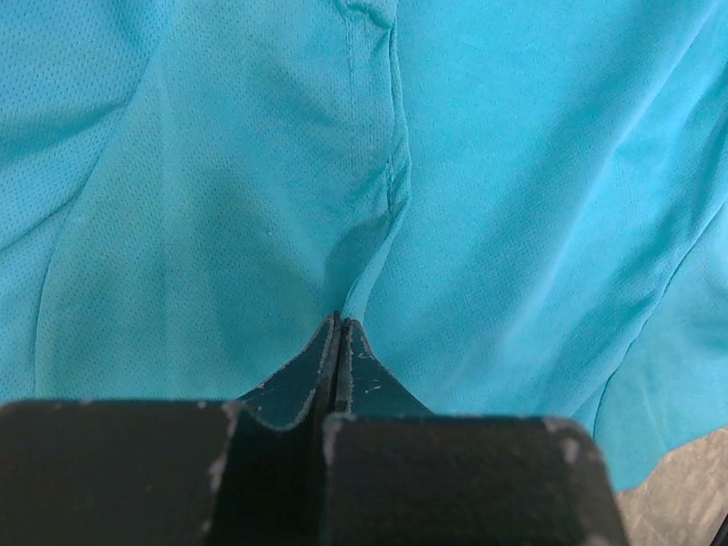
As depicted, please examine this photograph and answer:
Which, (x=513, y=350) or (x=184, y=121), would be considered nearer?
(x=184, y=121)

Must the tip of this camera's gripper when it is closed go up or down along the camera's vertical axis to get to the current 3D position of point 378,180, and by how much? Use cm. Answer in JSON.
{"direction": "up", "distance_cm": 5.2}

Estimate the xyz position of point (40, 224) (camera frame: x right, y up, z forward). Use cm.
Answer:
(-9.8, 1.6, 13.4)

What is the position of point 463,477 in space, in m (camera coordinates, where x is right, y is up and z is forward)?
(0.007, -0.014, 0.031)

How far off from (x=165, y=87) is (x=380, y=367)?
10.8cm

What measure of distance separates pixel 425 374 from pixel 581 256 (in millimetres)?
89

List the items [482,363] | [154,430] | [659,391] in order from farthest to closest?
[659,391] > [482,363] > [154,430]

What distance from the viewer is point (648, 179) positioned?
0.202m

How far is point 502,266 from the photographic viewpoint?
18.4 centimetres

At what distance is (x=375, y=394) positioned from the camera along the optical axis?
3.32 inches

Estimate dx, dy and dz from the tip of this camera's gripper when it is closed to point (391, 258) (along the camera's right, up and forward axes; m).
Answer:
(0.017, 0.024, 0.022)

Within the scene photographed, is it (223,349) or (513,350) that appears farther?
(513,350)

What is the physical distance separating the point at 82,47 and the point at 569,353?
22.1 cm

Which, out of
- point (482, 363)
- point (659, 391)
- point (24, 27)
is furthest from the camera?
point (659, 391)

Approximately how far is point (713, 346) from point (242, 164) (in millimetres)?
256

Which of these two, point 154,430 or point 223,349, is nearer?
point 154,430

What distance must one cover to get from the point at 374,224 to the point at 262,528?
127mm

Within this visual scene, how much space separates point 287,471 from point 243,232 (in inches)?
4.46

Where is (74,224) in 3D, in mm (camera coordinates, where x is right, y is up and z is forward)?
(-89, 16, 136)

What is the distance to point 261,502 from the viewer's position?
0.156ft

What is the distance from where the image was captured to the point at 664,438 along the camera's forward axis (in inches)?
9.57

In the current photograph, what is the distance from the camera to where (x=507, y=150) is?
178mm

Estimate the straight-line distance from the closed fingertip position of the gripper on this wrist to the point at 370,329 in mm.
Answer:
28

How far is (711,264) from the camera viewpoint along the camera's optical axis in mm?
211

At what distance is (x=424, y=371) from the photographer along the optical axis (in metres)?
0.186

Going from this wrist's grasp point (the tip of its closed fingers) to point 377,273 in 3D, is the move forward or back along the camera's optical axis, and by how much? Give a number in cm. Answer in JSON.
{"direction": "forward", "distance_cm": 2.0}

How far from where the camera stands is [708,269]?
0.694 feet
